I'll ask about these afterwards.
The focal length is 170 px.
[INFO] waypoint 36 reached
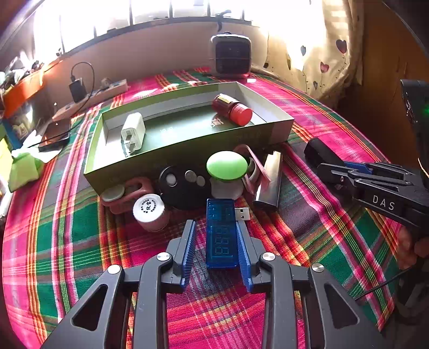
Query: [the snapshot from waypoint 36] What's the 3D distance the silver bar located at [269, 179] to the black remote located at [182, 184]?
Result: 2.9 inches
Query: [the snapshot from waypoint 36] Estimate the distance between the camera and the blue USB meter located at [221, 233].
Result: 4.4 inches
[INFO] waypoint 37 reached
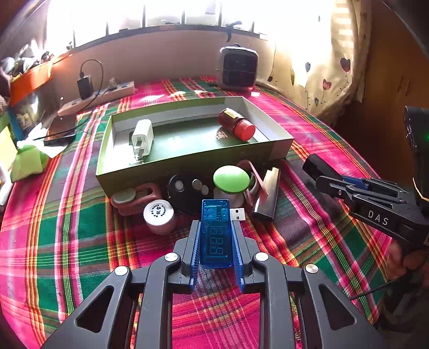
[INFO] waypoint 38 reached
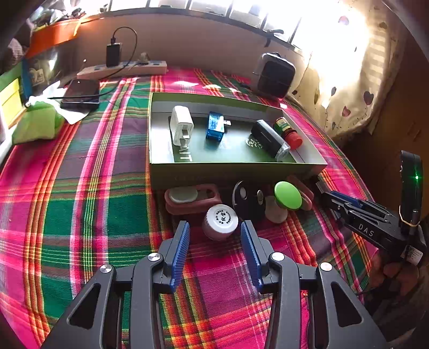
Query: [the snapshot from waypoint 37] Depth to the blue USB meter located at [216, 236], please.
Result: 4.5 inches
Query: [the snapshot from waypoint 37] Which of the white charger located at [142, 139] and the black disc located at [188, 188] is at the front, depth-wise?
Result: the black disc
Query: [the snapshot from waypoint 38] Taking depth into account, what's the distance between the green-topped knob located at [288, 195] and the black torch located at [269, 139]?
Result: 3.8 inches
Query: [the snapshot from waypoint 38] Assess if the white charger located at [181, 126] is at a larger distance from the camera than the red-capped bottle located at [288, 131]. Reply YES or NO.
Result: NO
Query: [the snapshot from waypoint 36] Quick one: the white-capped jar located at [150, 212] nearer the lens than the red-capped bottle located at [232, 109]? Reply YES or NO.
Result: YES
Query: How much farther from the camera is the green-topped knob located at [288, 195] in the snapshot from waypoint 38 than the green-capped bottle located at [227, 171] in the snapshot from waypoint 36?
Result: 0.9 inches
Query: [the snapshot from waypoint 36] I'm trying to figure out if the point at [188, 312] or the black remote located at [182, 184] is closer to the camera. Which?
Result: the point at [188, 312]
